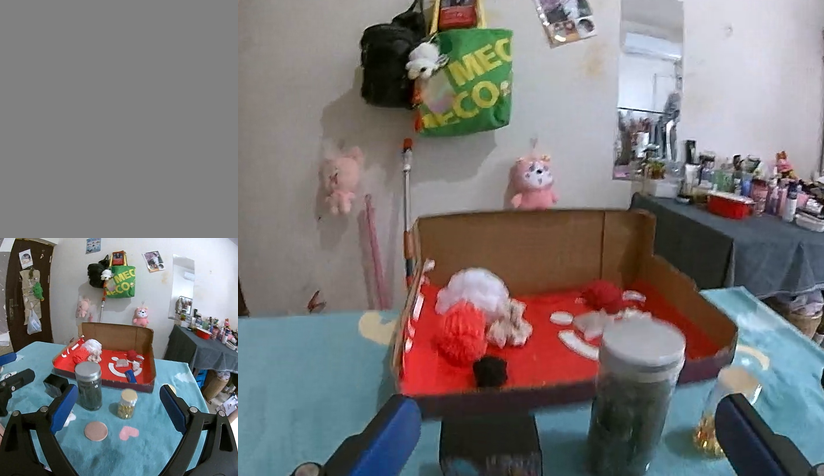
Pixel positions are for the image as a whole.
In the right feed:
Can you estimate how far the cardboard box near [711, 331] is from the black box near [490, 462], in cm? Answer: 30.6
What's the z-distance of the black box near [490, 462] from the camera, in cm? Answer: 19.3
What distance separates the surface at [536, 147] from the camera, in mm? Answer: 1366
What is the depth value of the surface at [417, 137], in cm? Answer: 128.7
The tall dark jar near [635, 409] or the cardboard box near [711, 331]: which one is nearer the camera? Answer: tall dark jar
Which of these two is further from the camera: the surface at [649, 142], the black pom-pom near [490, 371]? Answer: surface at [649, 142]
